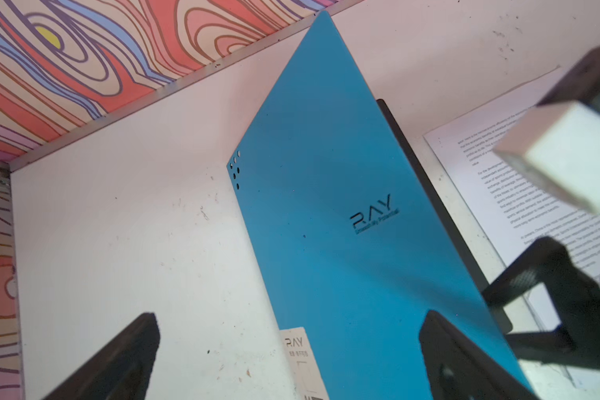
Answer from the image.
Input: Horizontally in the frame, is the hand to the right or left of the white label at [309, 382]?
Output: left
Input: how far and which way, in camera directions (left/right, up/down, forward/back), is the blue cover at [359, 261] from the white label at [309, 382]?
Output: right by 3.2 centimeters, up by 14.0 centimeters and back by 7.3 centimeters
